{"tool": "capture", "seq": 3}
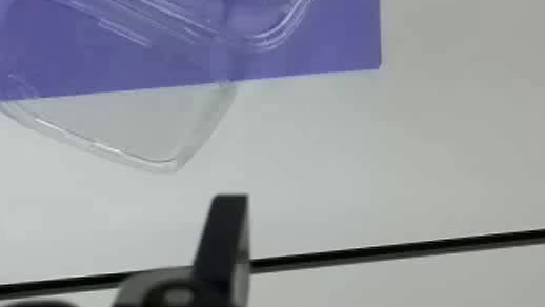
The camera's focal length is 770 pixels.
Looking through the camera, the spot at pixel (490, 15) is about 0.593 m away.
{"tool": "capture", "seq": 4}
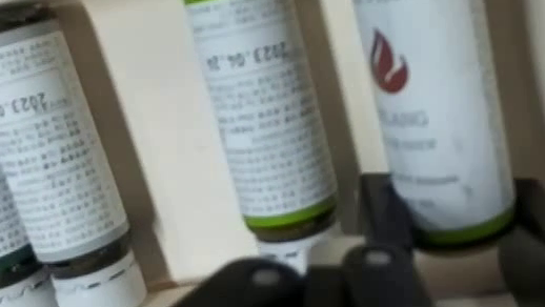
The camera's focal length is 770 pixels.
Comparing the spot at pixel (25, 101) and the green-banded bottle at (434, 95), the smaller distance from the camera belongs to the green-banded bottle at (434, 95).
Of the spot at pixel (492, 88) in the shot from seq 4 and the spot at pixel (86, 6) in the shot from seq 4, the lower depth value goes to the spot at pixel (492, 88) in the shot from seq 4.
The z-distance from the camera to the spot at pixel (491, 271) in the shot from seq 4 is 0.174 m.
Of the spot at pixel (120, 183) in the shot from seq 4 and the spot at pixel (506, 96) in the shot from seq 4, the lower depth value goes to the spot at pixel (506, 96) in the shot from seq 4.
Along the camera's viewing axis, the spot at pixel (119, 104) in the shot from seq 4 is 0.201 m out.
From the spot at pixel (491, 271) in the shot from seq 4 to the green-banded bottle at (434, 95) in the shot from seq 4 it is 0.052 m.
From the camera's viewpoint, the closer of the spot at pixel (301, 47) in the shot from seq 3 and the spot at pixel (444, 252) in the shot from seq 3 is the spot at pixel (301, 47) in the shot from seq 3.
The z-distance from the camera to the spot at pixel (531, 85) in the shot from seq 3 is 0.634 m.
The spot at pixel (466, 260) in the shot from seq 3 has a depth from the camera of 0.748 m.
